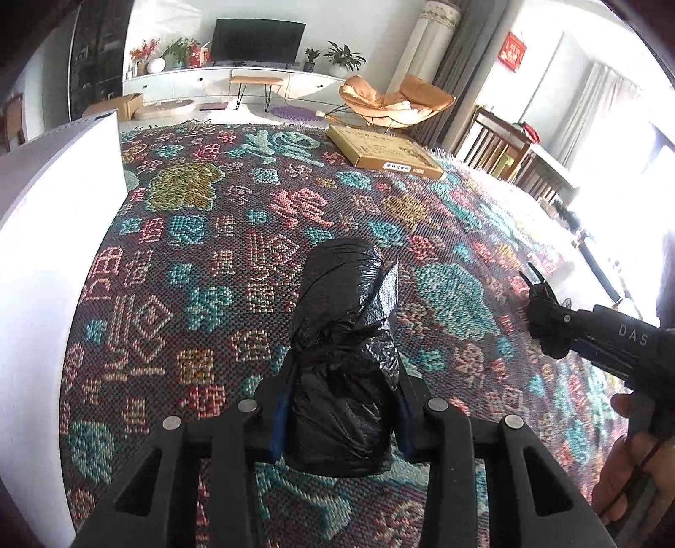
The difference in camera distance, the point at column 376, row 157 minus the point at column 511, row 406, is 16.9 centimeters.
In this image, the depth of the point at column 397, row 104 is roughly 140.1 centimeters.
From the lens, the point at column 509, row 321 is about 24.5 centimeters away.
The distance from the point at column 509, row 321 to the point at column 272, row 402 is 26.7 centimeters.
